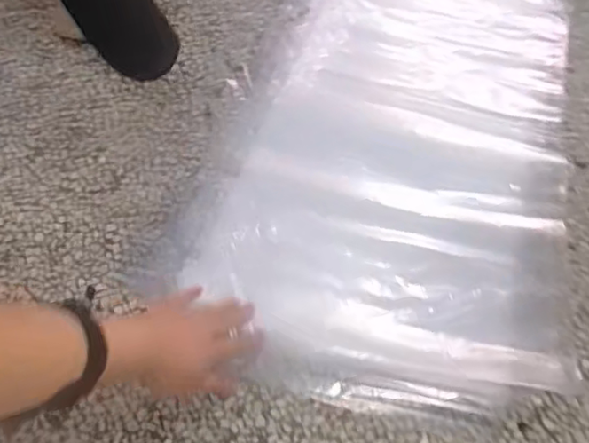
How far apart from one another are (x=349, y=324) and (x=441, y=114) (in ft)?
1.12

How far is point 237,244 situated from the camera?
693 mm

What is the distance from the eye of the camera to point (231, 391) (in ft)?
1.96

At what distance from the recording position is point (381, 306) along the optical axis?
2.162 feet

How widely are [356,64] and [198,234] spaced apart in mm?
357

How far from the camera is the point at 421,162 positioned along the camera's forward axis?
2.526 feet

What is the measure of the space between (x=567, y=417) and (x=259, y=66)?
583 millimetres

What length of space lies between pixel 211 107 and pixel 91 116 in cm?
15.6

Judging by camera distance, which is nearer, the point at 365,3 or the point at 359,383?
the point at 359,383

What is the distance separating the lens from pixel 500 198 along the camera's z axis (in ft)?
2.45

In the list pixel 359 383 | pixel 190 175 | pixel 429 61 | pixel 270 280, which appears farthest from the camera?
pixel 429 61

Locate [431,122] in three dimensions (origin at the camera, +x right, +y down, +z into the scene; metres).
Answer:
(0.181, -0.130, 0.816)

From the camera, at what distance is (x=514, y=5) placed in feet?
3.24

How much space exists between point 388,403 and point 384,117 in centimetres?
38.0

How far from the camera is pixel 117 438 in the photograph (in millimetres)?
567

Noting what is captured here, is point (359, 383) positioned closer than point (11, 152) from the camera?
Yes

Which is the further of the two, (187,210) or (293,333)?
(187,210)

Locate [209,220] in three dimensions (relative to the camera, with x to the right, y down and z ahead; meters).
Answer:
(-0.098, -0.001, 0.715)

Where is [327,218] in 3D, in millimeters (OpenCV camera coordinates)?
(39, -3, 719)

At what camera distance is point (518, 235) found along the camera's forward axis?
2.366 ft

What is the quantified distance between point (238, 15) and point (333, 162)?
0.34 m

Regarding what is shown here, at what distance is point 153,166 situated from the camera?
75.7cm

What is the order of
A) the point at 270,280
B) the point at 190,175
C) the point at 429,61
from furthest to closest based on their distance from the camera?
the point at 429,61 > the point at 190,175 > the point at 270,280
